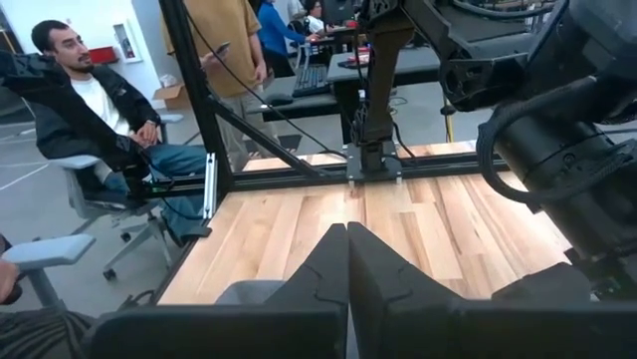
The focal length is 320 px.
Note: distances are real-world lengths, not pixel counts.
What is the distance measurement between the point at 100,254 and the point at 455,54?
2426 mm

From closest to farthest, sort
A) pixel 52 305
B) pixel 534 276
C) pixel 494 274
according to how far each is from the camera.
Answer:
1. pixel 534 276
2. pixel 494 274
3. pixel 52 305

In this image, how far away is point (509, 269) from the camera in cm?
46.6

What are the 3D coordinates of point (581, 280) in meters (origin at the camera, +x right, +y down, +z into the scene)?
(0.141, 0.053, 0.168)

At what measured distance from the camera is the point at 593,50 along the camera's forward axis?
0.544 ft

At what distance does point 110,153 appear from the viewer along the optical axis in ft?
2.599

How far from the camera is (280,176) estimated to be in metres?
0.809

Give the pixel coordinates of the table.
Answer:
[328,229]

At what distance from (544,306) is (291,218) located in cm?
64.0

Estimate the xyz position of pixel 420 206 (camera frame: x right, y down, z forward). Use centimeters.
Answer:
(20.7, 5.1, 63.5)

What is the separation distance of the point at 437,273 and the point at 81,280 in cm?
213.0

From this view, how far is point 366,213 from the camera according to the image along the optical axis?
642 mm

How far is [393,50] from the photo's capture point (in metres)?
0.506

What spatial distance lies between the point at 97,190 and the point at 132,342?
2.052 meters

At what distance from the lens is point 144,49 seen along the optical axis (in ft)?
15.111

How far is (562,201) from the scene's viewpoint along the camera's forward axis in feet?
0.663

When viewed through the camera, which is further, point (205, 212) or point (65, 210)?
point (65, 210)

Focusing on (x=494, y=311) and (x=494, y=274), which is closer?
(x=494, y=311)
